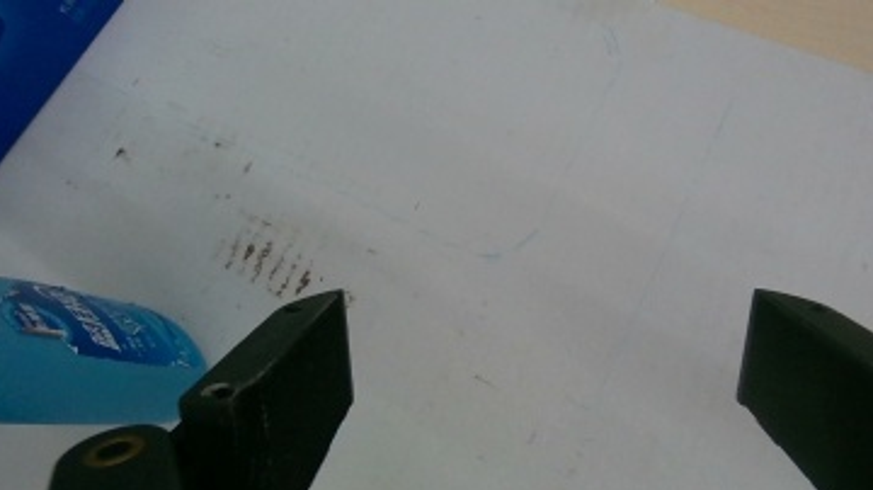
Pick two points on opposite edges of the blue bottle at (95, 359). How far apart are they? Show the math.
Real span ≈ 6.6 cm
Opposite edges: (95, 297), (95, 423)
Span in the image = 423 - 297 = 126 px
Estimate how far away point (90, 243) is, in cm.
35.8
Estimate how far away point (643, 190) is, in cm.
31.2
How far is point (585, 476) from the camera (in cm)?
27.8
